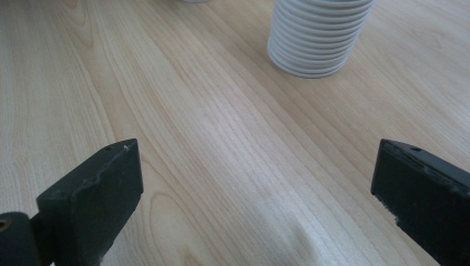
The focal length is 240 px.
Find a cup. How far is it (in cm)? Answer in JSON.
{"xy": [317, 26], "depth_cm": 16.6}
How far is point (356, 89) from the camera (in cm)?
20.0
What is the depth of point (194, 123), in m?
0.182
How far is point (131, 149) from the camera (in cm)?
8.0
